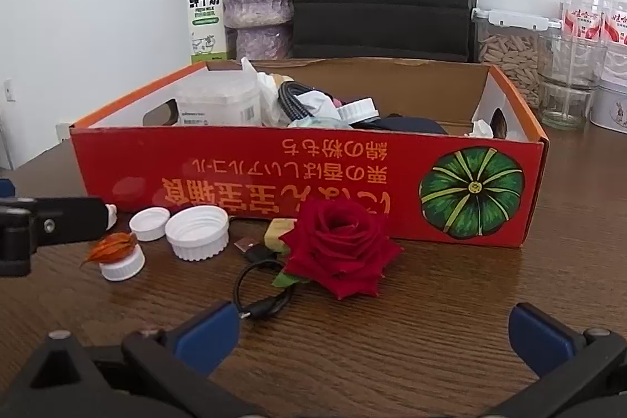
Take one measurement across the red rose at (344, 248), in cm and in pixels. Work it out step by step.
Real span ≈ 5.0 cm
Endpoints: (295, 224), (383, 268)
Span in the image = sqrt((383 - 295)^2 + (268 - 224)^2) = 98 px
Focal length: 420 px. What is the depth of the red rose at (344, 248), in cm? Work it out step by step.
Depth = focal length * real span / span in the image = 420 * 5.0 / 98 = 21.4 cm
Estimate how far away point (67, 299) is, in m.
0.195
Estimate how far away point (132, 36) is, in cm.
79.2
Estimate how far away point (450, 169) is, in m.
0.224
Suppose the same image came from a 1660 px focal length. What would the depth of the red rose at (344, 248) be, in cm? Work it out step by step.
Depth = focal length * real span / span in the image = 1660 * 5.0 / 98 = 84.7 cm
